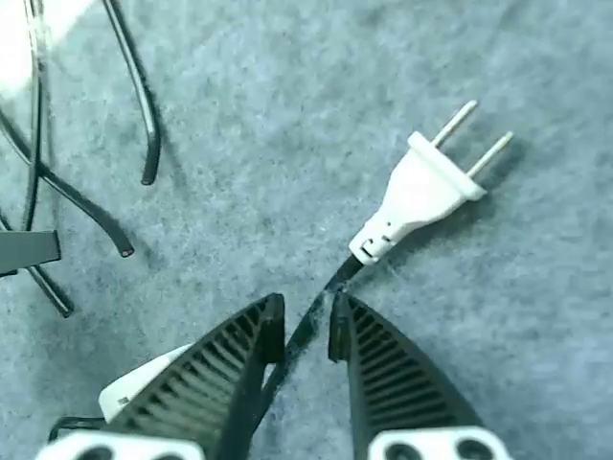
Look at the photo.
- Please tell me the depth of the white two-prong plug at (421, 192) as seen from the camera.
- Approx. 0.114 m
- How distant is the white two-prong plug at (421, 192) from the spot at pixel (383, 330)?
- Approx. 0.037 m
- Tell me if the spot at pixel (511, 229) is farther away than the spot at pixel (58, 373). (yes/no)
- No
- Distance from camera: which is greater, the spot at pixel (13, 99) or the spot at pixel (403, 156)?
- The spot at pixel (13, 99)
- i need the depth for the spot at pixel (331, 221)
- Approx. 0.140 m
